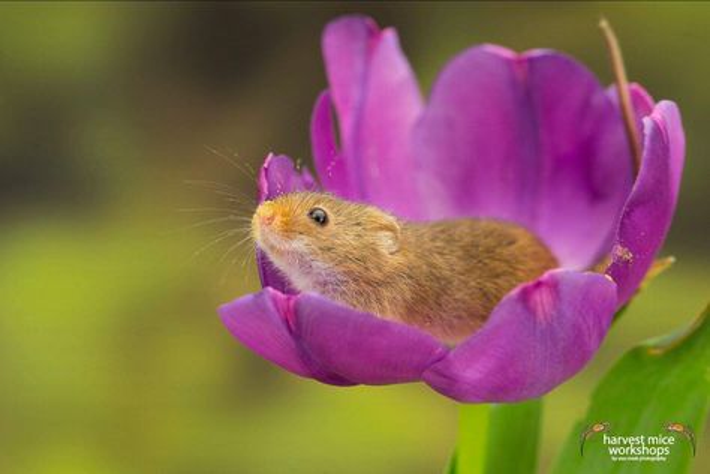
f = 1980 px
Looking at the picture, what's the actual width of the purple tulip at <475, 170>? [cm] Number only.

8.6

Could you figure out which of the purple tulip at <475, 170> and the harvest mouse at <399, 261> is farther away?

purple tulip

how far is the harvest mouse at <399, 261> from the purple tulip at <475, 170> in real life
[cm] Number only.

5.9

